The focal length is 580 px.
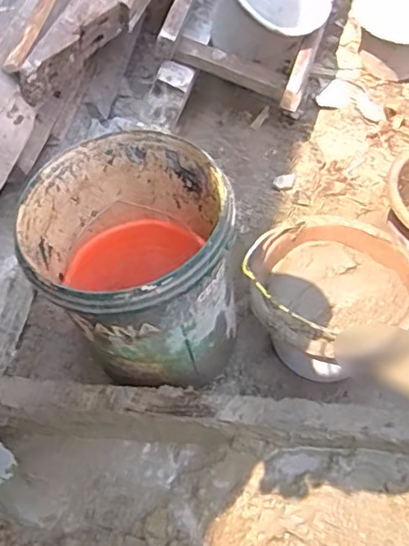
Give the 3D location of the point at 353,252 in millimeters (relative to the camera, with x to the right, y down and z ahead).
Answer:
(268, -37, 1026)

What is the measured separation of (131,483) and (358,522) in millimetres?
352

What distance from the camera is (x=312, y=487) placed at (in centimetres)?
83.9

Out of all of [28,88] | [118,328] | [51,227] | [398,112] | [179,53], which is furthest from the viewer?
[398,112]

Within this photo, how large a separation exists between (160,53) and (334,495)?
1.208 metres

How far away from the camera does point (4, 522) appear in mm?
870

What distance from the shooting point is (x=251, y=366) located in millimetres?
1050

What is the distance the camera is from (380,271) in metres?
1.001

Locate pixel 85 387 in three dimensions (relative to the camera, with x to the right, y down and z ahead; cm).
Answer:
(-18.4, 17.7, 90.1)

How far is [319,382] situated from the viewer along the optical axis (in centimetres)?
102.6

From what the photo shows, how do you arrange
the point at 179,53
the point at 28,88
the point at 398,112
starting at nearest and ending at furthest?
the point at 28,88, the point at 179,53, the point at 398,112

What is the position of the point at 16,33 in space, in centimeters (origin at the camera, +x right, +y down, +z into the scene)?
(-34.9, -44.5, 109.7)

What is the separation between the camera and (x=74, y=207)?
94.4cm

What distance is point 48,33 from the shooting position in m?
1.102

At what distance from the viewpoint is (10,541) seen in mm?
850

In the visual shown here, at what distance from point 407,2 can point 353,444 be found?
1350mm

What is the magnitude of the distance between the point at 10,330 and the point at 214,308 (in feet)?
1.342

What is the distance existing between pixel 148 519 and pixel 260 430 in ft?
0.706

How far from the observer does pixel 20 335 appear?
43.65 inches

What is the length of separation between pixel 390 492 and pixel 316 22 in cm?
107.1

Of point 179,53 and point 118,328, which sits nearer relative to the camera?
point 118,328

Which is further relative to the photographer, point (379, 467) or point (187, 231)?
point (187, 231)

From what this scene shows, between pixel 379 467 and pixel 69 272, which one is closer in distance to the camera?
pixel 379 467
